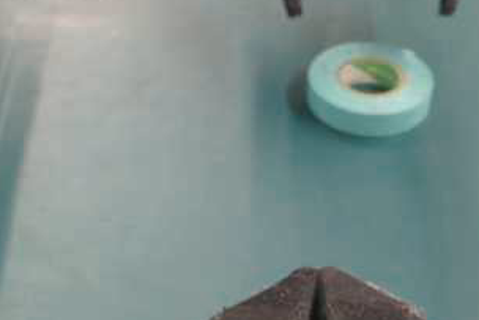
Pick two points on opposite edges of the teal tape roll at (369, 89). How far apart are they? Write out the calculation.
Physical size: about 5.4 cm
Opposite edges: (308, 89), (432, 89)
Size in the image = 432 - 308 = 124 px
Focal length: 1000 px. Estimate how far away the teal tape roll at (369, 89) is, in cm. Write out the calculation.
Depth = focal length * physical size / size in the image = 1000 * 5.4 / 124 = 43.5 cm
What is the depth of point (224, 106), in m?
0.434
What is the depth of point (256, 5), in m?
0.495
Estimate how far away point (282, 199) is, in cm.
39.2
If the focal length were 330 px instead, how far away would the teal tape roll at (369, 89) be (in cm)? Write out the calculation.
Depth = focal length * physical size / size in the image = 330 * 5.4 / 124 = 14.4 cm
